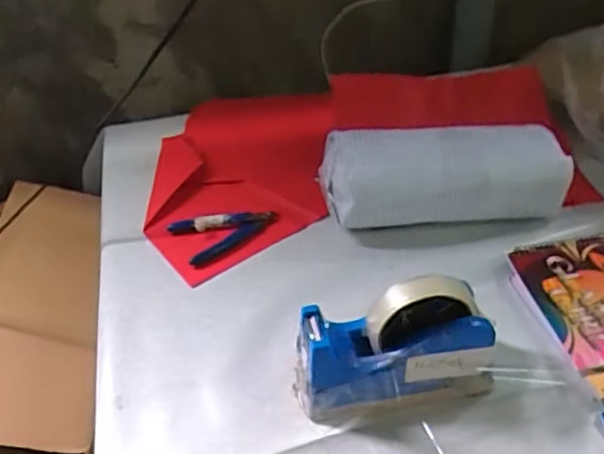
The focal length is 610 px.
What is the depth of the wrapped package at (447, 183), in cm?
68.1
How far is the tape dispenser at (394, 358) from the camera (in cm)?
49.5
